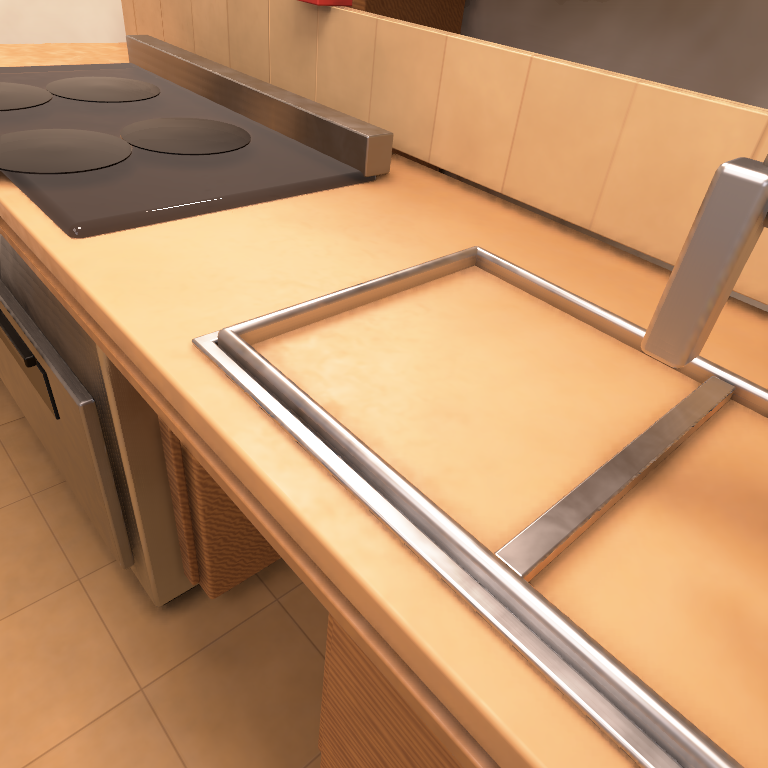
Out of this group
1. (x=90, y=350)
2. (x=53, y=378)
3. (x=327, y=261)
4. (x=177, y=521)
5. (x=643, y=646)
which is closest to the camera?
(x=643, y=646)

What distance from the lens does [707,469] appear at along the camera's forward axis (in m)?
0.604

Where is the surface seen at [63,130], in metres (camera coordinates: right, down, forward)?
(-0.635, -0.502, 1.178)

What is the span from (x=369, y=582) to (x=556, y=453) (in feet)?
0.810

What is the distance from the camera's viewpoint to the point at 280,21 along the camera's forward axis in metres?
1.462

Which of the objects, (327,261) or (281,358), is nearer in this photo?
(281,358)

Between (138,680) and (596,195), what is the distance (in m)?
1.330

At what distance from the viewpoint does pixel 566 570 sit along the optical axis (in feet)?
1.598

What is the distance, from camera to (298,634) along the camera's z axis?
1391 millimetres

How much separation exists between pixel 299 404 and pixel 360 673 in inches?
16.80

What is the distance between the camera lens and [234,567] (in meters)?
1.369

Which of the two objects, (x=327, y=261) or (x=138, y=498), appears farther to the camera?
(x=138, y=498)

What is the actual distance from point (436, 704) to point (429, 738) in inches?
13.21

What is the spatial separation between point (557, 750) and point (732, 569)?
0.239m

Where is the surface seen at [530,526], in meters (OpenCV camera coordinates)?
(0.122, 0.119, 0.497)

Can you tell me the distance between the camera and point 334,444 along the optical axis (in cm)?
55.8

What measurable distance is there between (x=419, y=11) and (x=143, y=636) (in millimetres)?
2074

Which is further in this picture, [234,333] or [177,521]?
[177,521]

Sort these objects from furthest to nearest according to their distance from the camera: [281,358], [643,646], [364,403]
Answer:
1. [281,358]
2. [364,403]
3. [643,646]

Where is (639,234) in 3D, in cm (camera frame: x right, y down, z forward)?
(42.3, -24.8, 98.6)

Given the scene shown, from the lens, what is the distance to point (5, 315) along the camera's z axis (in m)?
1.284

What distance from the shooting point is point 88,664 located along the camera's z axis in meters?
1.288

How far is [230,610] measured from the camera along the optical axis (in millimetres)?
1421
